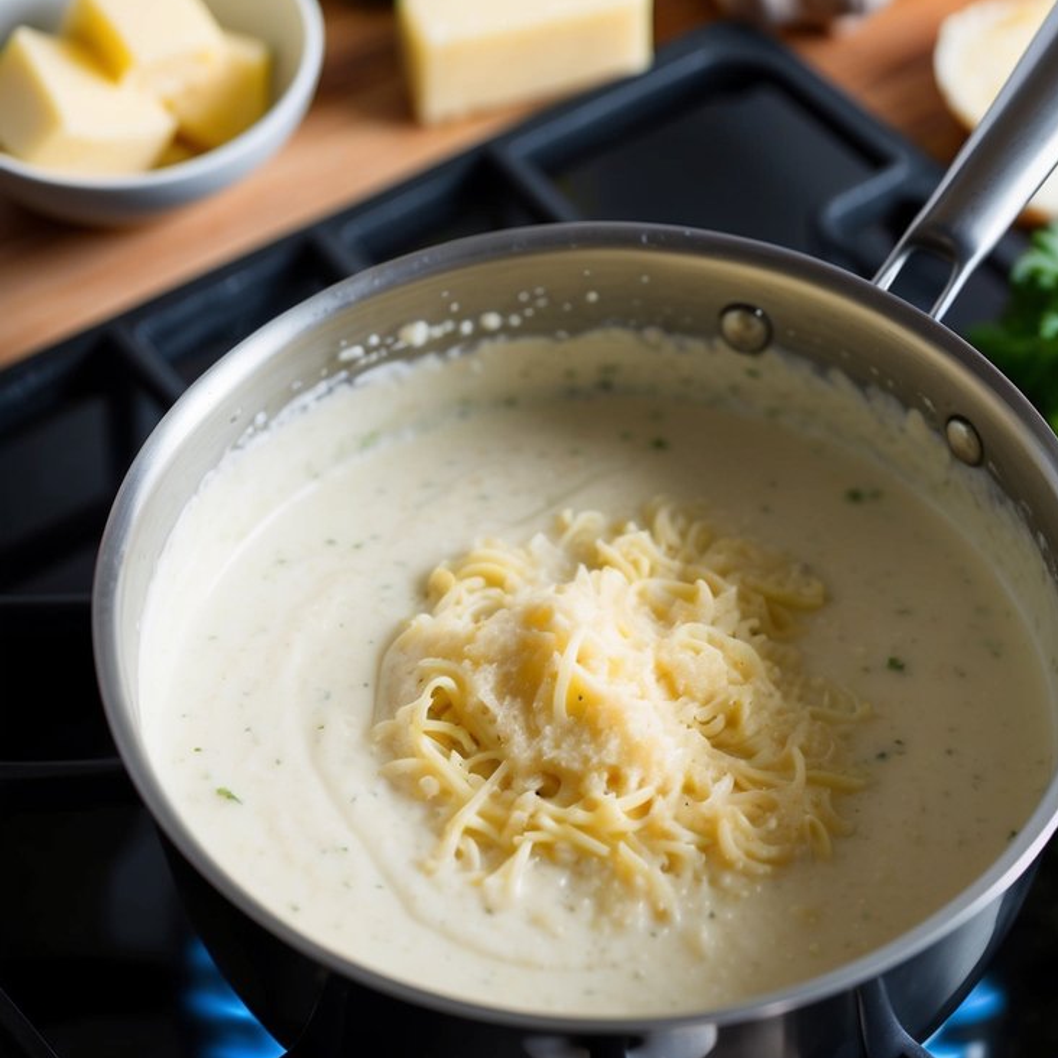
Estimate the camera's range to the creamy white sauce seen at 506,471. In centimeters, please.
69.1 centimeters

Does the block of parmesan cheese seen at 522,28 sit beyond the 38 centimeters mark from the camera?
yes

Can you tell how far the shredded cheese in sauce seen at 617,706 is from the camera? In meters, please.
0.605 meters

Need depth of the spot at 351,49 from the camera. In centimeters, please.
81.0 centimeters

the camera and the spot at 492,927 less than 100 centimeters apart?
yes

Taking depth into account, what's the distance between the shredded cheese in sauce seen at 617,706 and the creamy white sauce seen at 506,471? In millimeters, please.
98 millimeters

